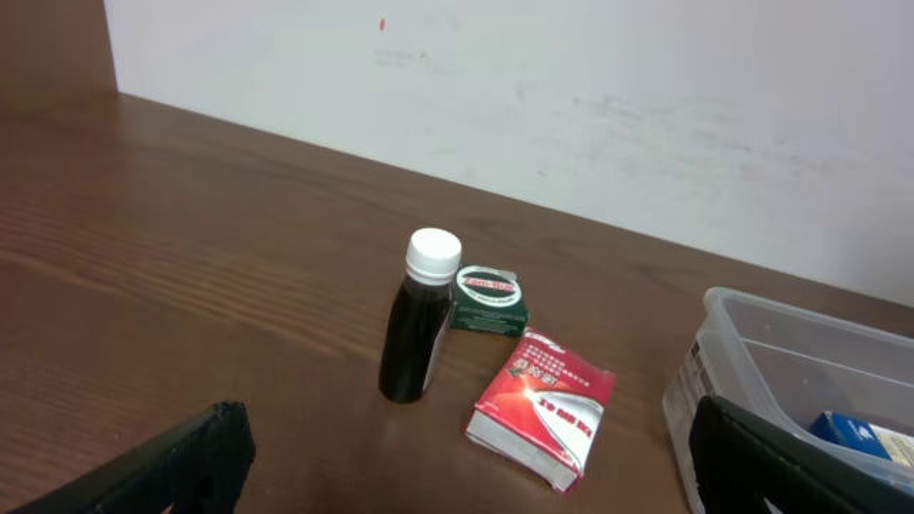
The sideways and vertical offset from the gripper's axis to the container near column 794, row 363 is 23.7 cm right and 13.9 cm down.
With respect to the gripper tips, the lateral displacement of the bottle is 2.3 cm left.
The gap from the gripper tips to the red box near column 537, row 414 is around 19.2 cm.
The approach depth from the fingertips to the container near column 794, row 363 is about 19.0 cm.
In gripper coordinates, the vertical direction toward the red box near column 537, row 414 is down.
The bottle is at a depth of 26.4 cm.
